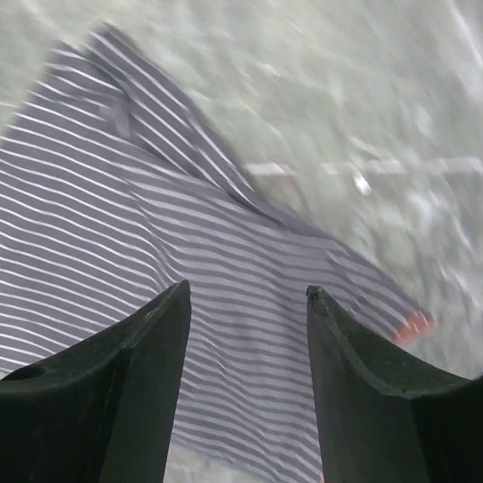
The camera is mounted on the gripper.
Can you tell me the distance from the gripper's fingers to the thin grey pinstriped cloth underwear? 122 millimetres
